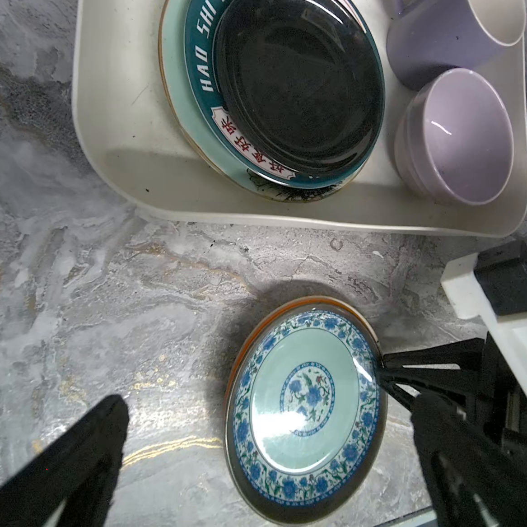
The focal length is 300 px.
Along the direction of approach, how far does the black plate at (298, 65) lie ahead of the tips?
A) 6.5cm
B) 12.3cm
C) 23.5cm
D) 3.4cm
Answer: C
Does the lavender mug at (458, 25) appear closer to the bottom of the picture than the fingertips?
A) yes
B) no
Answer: B
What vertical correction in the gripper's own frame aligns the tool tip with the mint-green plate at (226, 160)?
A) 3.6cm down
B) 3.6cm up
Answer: B
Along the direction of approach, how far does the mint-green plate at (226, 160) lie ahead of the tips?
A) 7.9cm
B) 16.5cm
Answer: B
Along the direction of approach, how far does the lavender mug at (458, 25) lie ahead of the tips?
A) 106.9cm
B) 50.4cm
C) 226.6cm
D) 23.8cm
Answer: D
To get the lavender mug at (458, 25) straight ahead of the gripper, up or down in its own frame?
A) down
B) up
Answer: B
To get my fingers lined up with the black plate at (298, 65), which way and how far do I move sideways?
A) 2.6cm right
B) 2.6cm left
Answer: A
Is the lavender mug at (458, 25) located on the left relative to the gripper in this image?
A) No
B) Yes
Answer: A
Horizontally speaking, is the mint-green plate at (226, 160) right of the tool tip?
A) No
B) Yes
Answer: A
